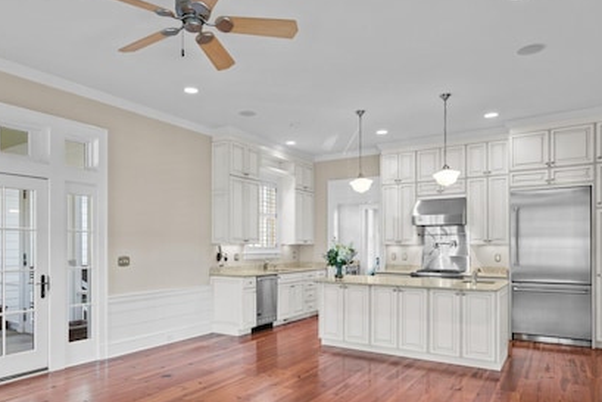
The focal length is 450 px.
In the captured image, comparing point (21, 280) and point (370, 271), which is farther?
point (370, 271)

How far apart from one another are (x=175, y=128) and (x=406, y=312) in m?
3.81

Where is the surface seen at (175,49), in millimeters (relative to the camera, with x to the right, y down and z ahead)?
(-1122, -1331, 4047)

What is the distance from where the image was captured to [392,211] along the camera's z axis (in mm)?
7537

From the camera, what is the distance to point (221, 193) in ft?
21.7

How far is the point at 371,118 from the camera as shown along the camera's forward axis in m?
6.36

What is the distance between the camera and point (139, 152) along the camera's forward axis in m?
5.52

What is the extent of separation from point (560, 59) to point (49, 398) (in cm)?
551

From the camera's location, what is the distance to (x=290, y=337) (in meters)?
6.13

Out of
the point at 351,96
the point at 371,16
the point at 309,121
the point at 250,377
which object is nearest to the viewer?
the point at 371,16

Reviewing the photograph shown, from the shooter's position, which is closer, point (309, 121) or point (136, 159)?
point (136, 159)

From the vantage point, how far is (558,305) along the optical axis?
6044 mm

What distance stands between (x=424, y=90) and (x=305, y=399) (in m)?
3.58

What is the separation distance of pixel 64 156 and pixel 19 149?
16.6 inches

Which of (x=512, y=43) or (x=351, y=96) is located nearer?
(x=512, y=43)

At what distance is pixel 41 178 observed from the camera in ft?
14.5

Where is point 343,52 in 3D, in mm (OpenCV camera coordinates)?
(363, -1312, 4209)

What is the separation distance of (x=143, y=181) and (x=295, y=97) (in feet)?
6.99

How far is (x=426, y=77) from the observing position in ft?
16.1

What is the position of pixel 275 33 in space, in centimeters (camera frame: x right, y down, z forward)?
(-17, -104, 293)

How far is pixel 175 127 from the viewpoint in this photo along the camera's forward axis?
611cm

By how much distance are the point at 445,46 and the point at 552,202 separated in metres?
3.22

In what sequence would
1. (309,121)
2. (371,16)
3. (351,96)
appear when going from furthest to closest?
(309,121) → (351,96) → (371,16)
